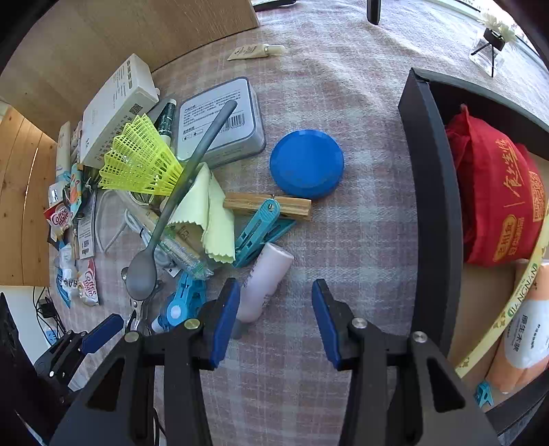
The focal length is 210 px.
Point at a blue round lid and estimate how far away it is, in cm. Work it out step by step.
Position in the image: (306, 168)
Endpoints: (270, 157), (344, 170)
Span in the image = sqrt((344 - 270)**2 + (170 - 157)**2) = 75 px
Real span ~ 4.9 cm
Depth = focal length * real span / span in the image = 210 * 4.9 / 75 = 13.7 cm
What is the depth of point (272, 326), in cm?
13.8
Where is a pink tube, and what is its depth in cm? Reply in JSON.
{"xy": [264, 278], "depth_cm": 12.3}
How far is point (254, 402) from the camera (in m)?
0.14
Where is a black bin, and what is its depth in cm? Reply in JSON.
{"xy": [432, 191], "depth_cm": 9.4}
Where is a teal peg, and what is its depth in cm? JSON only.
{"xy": [260, 227], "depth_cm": 12.3}
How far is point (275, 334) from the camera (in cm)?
13.7
